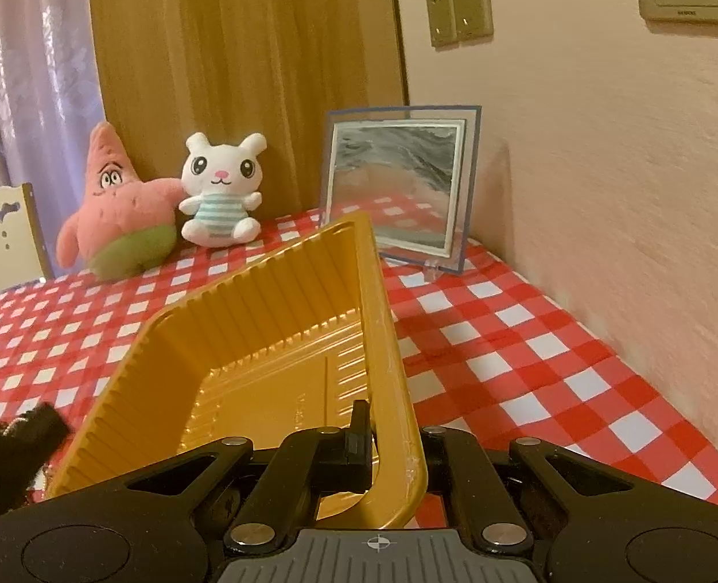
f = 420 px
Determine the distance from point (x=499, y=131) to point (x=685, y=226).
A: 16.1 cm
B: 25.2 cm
B: 25.2 cm

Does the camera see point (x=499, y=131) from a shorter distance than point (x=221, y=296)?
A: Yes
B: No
B: No

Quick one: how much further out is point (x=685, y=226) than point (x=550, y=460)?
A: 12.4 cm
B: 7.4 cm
A: 12.4 cm

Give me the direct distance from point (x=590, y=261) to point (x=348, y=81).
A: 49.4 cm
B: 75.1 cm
A: 49.4 cm

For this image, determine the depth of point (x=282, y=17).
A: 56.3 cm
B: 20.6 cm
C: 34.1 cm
A: 56.3 cm

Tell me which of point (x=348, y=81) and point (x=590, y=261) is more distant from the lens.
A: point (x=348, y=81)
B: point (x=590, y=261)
A: point (x=348, y=81)

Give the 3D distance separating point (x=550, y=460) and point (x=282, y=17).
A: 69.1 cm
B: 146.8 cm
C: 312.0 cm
A: 69.1 cm

